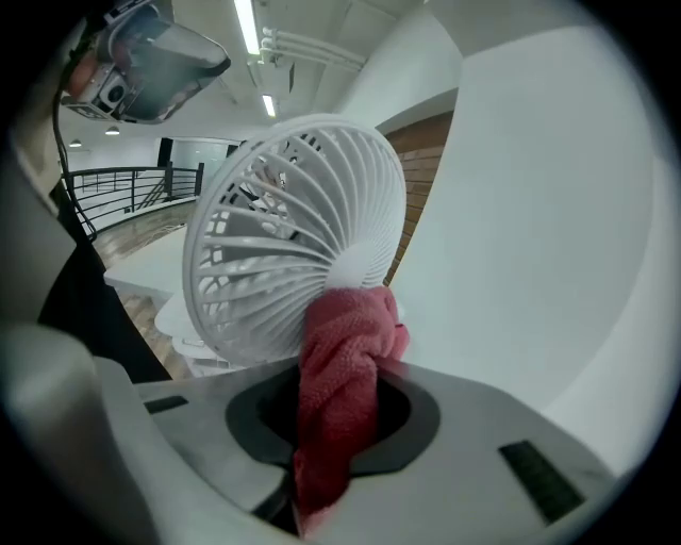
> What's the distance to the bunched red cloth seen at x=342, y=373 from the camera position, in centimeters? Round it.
7 centimeters
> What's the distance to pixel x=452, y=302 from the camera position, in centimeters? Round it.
25 centimeters
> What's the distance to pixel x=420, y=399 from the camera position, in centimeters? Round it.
5 centimeters
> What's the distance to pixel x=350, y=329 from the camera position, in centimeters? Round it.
8 centimeters
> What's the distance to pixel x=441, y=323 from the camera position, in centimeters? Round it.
27 centimeters
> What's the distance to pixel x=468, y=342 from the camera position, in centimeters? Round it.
21 centimeters
